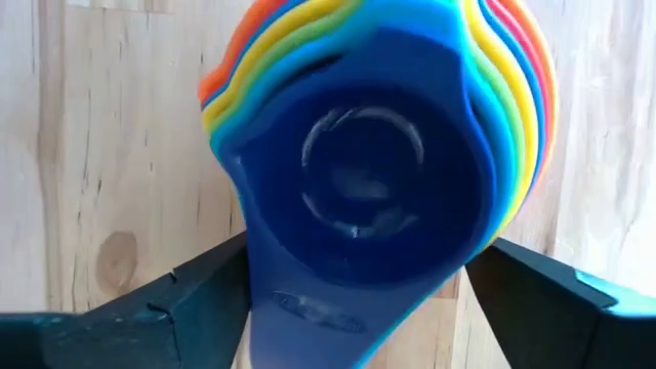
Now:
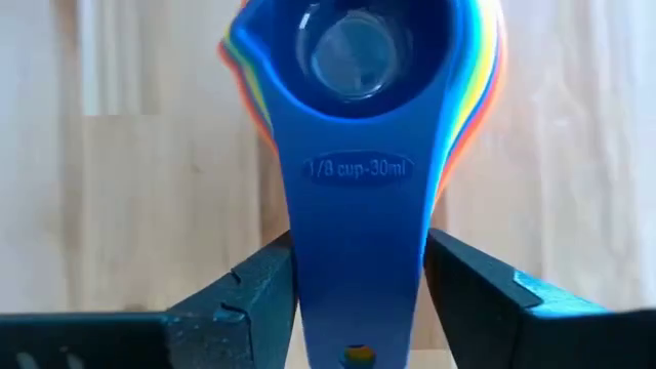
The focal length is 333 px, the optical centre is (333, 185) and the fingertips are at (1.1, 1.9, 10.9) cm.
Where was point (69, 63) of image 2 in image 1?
out of view
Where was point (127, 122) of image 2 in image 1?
[123, 17]
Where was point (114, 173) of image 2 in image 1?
[103, 78]
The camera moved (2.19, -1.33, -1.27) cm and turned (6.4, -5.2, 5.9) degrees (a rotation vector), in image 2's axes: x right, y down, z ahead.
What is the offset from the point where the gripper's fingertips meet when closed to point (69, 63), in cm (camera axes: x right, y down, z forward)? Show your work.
In image 1: out of view, so can't triangulate
Depth by eye ≈ 16.4 cm
Right of the camera ≈ -13.2 cm
Down from the camera ≈ -6.1 cm
Offset = (right, down, depth) - fingertips = (-13.2, -6.1, 16.4) - (1.1, 1.9, 10.9) = (-14.3, -8.0, 5.5) cm
Between the fingers? no
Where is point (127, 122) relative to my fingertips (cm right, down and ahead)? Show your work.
In image 1: (123, 17)
Lens distortion: small
With the camera's turn undone = (123, 17) rotated by (-6.4, 5.2, -5.9) degrees = (158, 87)
Shift in y = 87 - 122 = -35 px
Pixels from centre = 87 - 185 = -98 px
Depth = (focal length · move down - pixels from centre · move ahead) / shift = (333 · (-1.33) - (-98) · (-1.27)) / (-35) = (-442.89 - 124.46) / (-35) = -567.35 / (-35) = 16.2 cm
Right of the camera ≈ -10.2 cm
Down from the camera ≈ -3.1 cm
Offset = (right, down, depth) - fingertips = (-10.2, -3.1, 16.2) - (1.1, 1.9, 10.9) = (-11.3, -5.0, 5.3) cm
Between the fingers? no
